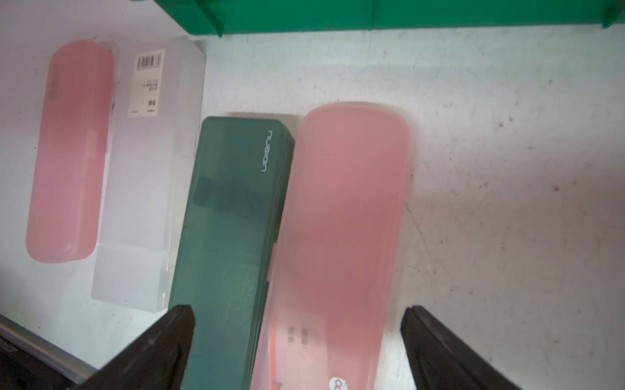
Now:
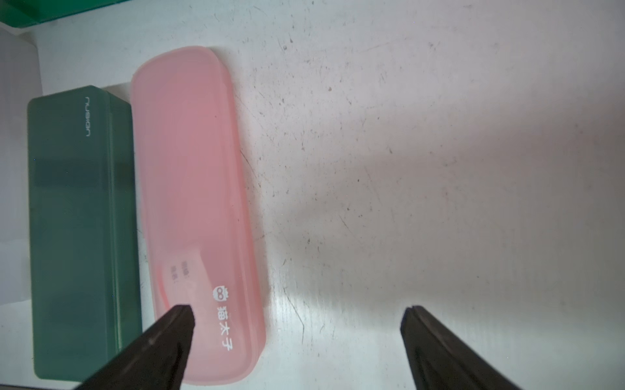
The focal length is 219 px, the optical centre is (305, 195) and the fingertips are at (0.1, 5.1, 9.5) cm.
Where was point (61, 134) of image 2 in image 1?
[232, 159]
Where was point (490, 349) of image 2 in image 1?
out of view
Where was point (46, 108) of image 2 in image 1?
[223, 129]
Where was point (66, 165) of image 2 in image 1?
[231, 193]
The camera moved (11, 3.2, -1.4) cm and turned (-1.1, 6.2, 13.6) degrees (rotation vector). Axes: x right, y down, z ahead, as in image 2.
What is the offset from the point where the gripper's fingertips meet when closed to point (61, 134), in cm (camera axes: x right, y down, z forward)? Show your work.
In image 1: (232, 159)
Lens distortion: small
Corrected for the turn = (232, 159) rotated by (1.1, -6.2, -13.6) degrees = (197, 175)
Disparity in x = 197 - 61 = 136 px
Pixels from centre = 197 - 305 = -108 px
Depth = (focal length · move right - pixels from centre · move ahead) / disparity = (219 · 11 - (-108) · (-1.4)) / 136 = (2409 - 151.2) / 136 = 2257.8 / 136 = 16.6 cm
Right of the camera ≈ -18.5 cm
Down from the camera ≈ -4.3 cm
Offset = (right, down, depth) - fingertips = (-18.5, -4.3, 16.6) - (0.1, 5.1, 9.5) = (-18.6, -9.4, 7.1) cm
Between the fingers? no
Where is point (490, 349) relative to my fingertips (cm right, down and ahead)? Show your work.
In image 1: out of view, so can't triangulate
Depth ≈ 13.6 cm
Right of the camera ≈ 11.5 cm
Down from the camera ≈ 9.0 cm
Offset = (right, down, depth) - fingertips = (11.5, 9.0, 13.6) - (0.1, 5.1, 9.5) = (11.4, 3.9, 4.1) cm
Between the fingers? no
